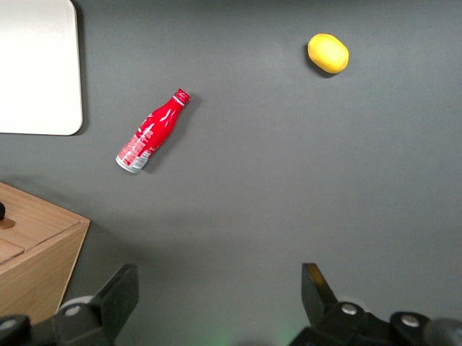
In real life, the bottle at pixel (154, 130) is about 18.8 cm long.
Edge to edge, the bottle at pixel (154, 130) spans 5.2 cm.
